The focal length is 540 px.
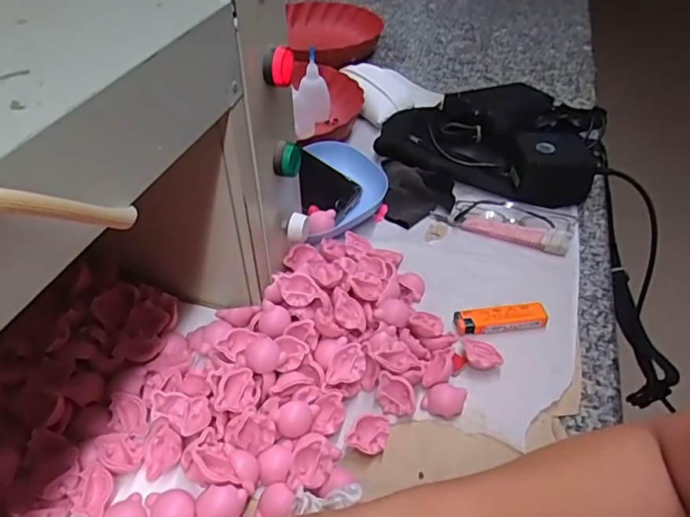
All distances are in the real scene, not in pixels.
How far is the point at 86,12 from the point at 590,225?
51.9cm

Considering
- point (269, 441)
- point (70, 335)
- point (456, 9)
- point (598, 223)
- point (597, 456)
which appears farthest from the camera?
point (456, 9)

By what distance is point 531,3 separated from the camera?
1231mm

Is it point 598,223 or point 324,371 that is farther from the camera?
point 598,223

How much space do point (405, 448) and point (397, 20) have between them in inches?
40.52

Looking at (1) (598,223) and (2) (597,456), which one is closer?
(2) (597,456)

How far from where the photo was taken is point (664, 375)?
0.597 metres

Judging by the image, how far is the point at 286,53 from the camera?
0.392 meters

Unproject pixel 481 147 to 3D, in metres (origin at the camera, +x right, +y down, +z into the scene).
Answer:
(0.181, -0.147, 0.721)

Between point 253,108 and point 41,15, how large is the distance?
5.44 inches

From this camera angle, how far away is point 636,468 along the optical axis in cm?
31.5

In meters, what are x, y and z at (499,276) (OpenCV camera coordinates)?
(0.152, 0.017, 0.535)

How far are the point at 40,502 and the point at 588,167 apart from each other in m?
0.594

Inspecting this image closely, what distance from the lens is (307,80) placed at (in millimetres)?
764

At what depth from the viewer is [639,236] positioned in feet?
3.493

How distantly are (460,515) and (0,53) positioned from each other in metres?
0.334

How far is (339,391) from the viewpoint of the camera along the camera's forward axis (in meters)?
0.425

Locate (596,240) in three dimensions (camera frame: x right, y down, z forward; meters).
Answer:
(0.269, -0.019, 0.582)

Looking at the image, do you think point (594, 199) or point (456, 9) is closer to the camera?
point (594, 199)

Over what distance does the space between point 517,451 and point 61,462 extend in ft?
1.058

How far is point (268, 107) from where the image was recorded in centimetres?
41.6

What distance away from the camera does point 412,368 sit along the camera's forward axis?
44.0cm

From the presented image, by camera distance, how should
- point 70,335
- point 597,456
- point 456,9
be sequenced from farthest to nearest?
point 456,9 > point 70,335 > point 597,456
